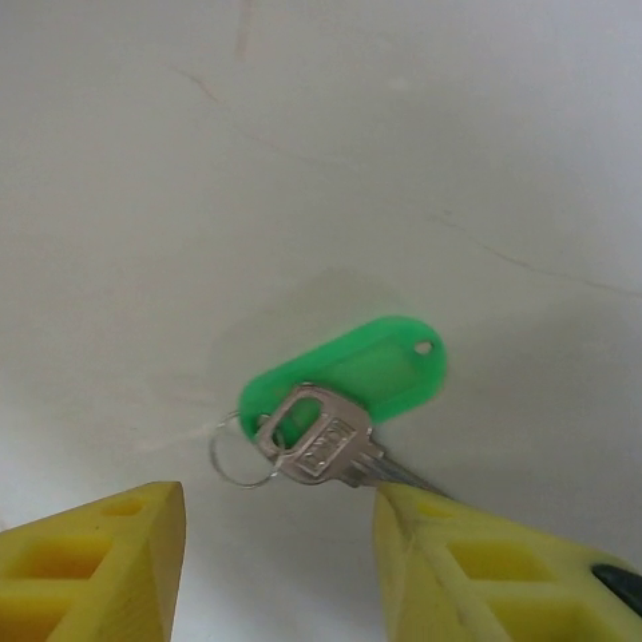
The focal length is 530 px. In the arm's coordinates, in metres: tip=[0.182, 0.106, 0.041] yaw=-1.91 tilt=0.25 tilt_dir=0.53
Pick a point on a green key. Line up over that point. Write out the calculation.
Green key: at (349, 381)
Where the gripper would land: (303, 434)
Error right in the image ≈ 0.010 m
Error up in the image ≈ 0.014 m
Image right, in the arm's axes = (cos(yaw), sin(yaw)) = (cos(-1.91), sin(-1.91)) = (-0.333, -0.943)
Image up, in the arm's axes = (-sin(yaw), cos(yaw)) = (0.943, -0.333)
Move = error right · image right + error up · image up = 0.010 · (-0.333, -0.943) + 0.014 · (0.943, -0.333) = (0.010, -0.014) m
Target = tip + move = (0.182, 0.106) + (0.010, -0.014) = (0.192, 0.092) m
Length of the move = √(0.010² + (-0.014)²) = 0.017 m
Lined up already (within 0.02 m)? 0.017 < 0.02, so yes
